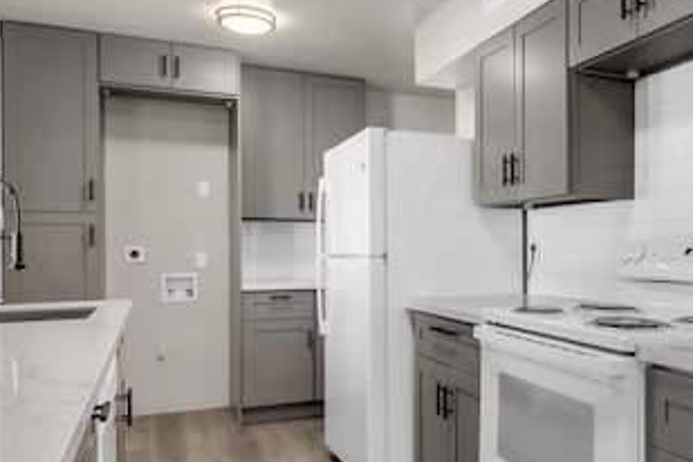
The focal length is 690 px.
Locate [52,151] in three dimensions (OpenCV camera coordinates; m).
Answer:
(-1.70, -0.47, 4.53)

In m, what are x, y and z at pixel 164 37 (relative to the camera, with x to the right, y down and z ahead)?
(-1.10, -1.22, 4.66)

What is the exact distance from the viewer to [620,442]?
1621 mm

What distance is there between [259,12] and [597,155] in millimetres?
2093

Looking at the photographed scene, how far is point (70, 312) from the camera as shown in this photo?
3023mm

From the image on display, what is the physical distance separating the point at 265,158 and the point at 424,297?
7.09 ft

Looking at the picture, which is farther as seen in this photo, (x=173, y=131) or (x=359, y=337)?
(x=173, y=131)

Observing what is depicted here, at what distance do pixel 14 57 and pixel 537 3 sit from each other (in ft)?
10.4

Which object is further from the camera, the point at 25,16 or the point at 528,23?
the point at 25,16

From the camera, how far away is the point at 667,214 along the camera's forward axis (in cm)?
236

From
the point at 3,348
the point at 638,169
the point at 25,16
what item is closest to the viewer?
the point at 3,348

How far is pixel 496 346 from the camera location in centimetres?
218

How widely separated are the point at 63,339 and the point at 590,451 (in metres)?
1.47

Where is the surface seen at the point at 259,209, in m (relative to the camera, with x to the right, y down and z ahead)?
(-0.57, -0.15, 5.00)

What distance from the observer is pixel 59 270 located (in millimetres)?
4515

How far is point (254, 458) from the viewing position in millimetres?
3980

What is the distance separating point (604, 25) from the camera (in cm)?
228

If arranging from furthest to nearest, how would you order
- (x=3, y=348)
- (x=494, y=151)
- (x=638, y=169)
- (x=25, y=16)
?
(x=25, y=16) > (x=494, y=151) > (x=638, y=169) > (x=3, y=348)

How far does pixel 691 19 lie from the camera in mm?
1893

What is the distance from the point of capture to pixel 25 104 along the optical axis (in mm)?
4486

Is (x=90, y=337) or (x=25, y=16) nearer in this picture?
(x=90, y=337)

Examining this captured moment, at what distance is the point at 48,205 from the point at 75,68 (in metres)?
0.85
